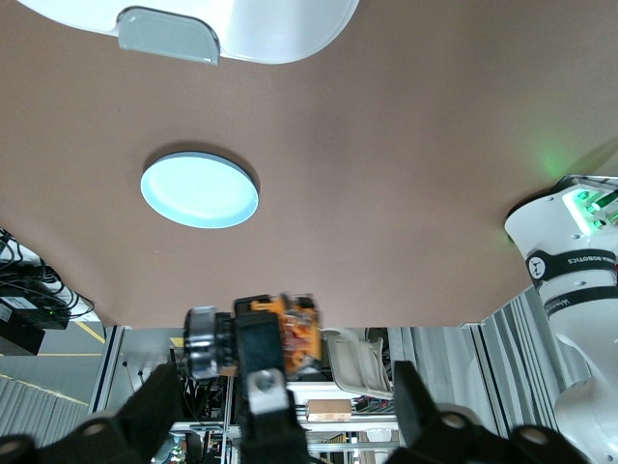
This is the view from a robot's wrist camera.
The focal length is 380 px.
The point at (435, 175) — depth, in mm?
613 mm.

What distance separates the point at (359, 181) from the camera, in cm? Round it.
Looks like 62 cm.

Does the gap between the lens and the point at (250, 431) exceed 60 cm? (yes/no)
No

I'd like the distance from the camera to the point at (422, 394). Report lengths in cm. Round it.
Somewhere near 12 cm.

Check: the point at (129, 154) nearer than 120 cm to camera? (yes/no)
Yes

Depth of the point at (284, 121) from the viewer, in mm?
It's roughly 508 mm from the lens.

